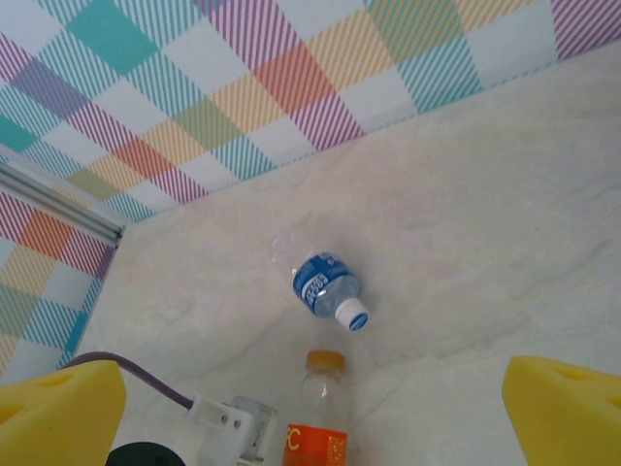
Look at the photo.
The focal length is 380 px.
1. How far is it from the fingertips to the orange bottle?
28 cm
